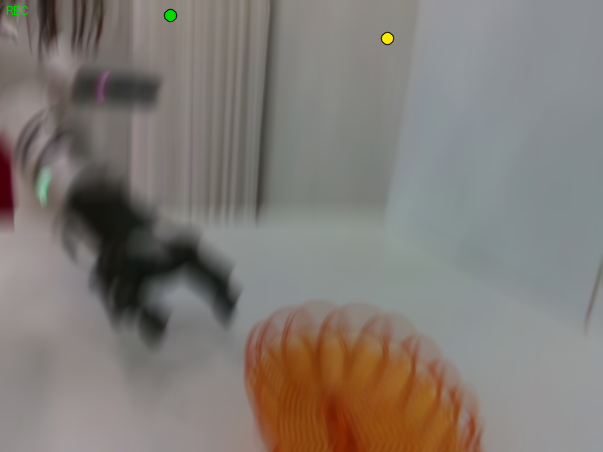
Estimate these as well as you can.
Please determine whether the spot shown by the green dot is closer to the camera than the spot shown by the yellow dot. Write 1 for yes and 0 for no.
0

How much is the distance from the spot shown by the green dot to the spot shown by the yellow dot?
About 0.780 m.

